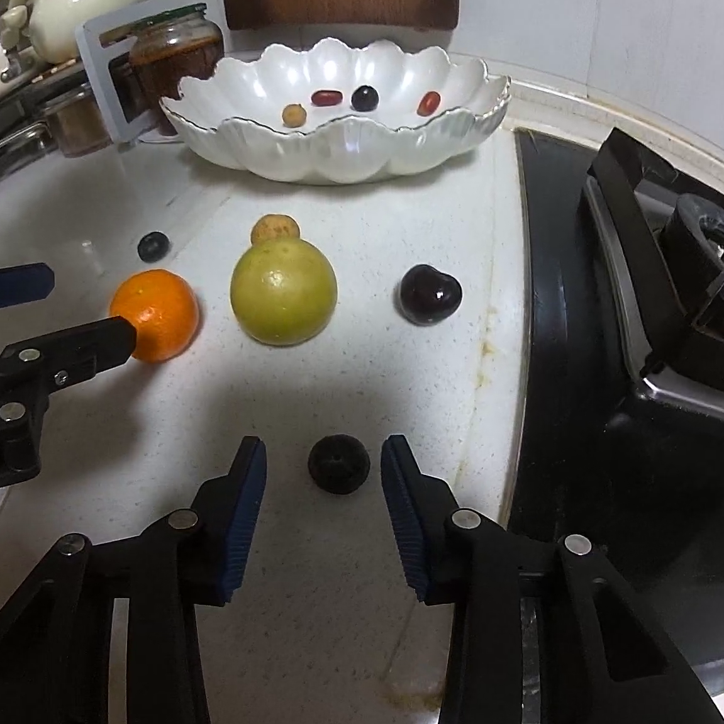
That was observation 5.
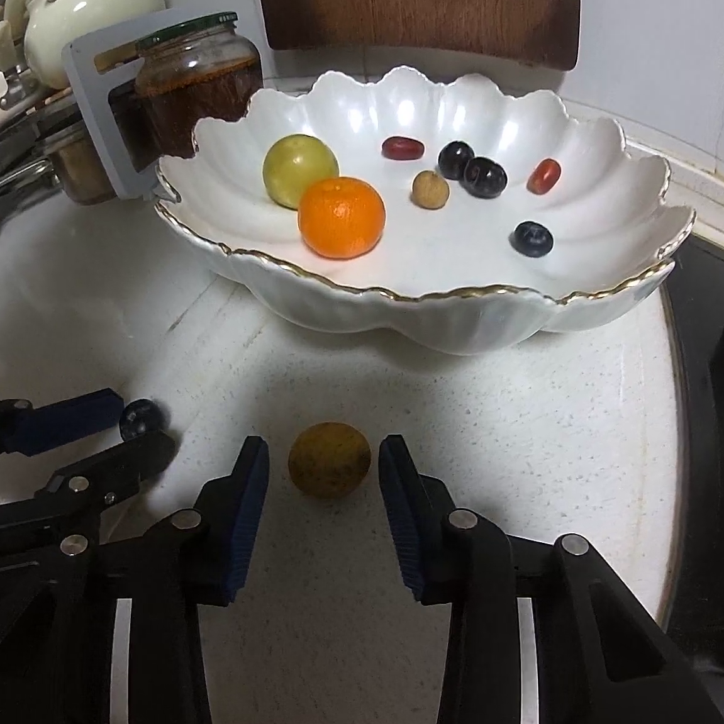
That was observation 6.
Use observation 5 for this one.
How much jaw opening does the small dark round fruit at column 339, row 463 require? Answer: 0.023 meters
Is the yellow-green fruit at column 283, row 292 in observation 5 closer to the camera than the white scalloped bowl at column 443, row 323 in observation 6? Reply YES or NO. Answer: NO
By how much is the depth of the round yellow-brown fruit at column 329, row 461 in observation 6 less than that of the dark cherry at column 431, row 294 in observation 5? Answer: 0.049 meters
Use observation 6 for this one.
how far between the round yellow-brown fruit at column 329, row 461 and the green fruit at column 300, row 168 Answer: 0.169 meters
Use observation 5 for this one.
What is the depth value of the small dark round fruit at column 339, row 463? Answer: 0.132 meters
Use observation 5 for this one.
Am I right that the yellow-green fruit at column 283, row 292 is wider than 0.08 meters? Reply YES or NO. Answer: NO
